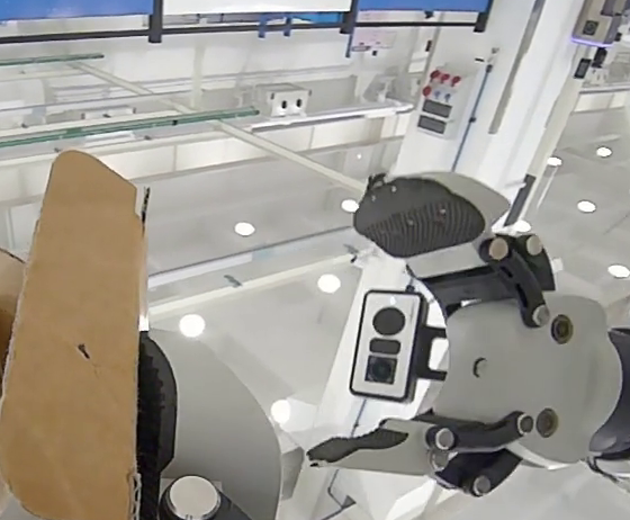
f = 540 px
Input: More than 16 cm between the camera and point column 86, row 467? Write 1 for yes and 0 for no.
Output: 0
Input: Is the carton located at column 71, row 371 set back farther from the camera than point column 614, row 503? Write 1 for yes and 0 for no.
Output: 0
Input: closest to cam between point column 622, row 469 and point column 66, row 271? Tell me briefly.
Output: Should be point column 66, row 271.
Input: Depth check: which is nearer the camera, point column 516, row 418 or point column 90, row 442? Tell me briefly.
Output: point column 90, row 442
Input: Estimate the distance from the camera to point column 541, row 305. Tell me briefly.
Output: Its depth is about 24.9 cm.
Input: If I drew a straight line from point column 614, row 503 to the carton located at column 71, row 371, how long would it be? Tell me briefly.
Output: Roughly 489.0 cm in a straight line.
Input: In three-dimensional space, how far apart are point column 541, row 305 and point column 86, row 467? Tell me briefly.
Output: That's roughly 21.4 cm.
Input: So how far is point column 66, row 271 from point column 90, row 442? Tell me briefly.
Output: Somewhere around 3.2 cm.
